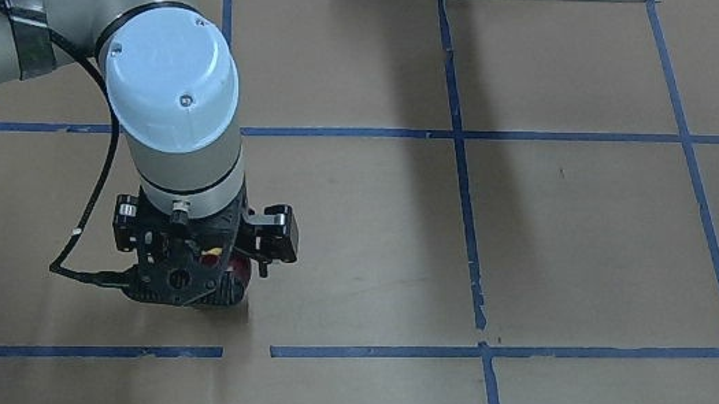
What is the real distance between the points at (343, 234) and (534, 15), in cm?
36.5
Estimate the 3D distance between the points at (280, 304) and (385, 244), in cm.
11.9
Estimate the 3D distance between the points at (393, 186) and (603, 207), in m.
0.209
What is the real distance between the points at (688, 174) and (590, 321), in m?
0.209
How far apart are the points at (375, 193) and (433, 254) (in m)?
0.085
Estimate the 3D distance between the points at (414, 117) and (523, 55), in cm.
15.2
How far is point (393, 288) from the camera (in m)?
0.892
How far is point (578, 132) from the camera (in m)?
0.990
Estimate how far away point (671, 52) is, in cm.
104.7
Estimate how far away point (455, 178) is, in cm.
95.1
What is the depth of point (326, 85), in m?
1.002
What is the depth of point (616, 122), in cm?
99.9
